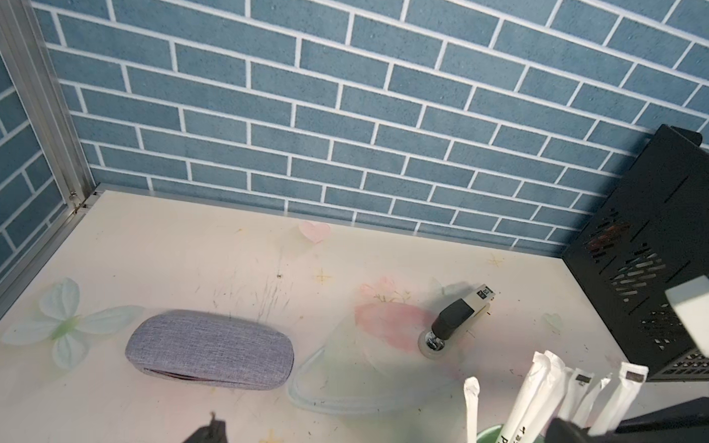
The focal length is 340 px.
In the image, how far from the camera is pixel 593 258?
57.5 centimetres

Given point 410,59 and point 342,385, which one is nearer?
point 342,385

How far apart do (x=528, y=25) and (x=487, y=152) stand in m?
0.172

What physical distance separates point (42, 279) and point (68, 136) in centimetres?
20.5

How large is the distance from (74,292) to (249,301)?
18.7 cm

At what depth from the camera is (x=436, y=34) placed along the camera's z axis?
0.441 metres

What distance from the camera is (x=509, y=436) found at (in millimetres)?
190

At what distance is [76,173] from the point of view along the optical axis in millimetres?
538

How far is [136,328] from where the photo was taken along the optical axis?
36.8cm

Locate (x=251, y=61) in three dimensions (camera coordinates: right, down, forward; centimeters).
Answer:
(-13.2, -19.4, 46.8)

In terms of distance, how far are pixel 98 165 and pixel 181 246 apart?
0.203m

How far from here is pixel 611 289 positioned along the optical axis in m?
0.532

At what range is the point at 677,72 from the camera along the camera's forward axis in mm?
462

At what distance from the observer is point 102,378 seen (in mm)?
352

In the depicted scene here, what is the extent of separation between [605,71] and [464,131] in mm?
210

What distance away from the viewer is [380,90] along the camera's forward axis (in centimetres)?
48.4

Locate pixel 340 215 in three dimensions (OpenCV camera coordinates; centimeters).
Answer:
(-2.3, -0.7, 61.7)

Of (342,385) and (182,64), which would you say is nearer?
(342,385)

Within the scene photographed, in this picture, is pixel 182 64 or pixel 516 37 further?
pixel 182 64

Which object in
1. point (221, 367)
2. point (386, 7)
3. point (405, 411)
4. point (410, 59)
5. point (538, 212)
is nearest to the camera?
point (221, 367)

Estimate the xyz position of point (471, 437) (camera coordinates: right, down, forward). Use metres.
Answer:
(0.074, 0.127, 0.201)

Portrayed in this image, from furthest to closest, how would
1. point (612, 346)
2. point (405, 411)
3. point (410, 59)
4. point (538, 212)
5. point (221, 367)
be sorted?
point (538, 212), point (612, 346), point (410, 59), point (405, 411), point (221, 367)

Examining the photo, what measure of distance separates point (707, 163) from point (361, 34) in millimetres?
483
